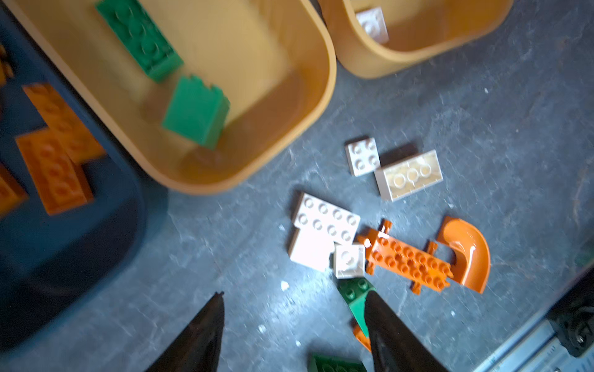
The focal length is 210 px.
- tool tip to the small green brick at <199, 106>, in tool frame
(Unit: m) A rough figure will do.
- 0.07 metres left, then 0.07 metres up, then 0.10 metres forward.
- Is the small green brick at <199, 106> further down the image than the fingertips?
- No.
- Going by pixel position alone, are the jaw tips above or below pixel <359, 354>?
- Above.
